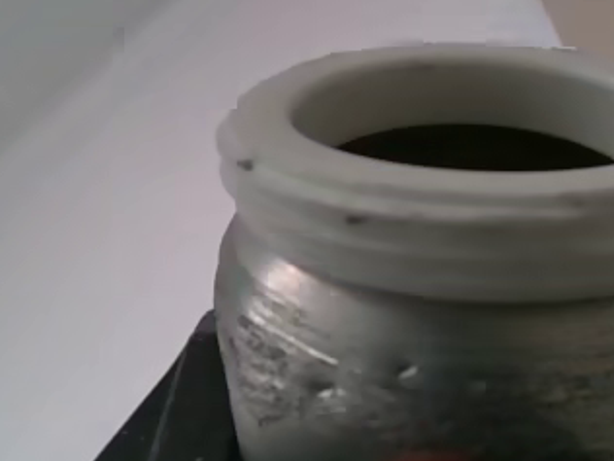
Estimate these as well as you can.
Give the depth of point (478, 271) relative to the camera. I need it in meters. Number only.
0.053
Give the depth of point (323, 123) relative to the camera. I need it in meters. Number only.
0.068
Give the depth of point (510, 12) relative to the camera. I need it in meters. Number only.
0.774
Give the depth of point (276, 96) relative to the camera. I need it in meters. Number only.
0.067
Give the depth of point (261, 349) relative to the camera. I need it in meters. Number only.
0.060
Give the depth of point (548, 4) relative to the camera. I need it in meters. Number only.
0.822
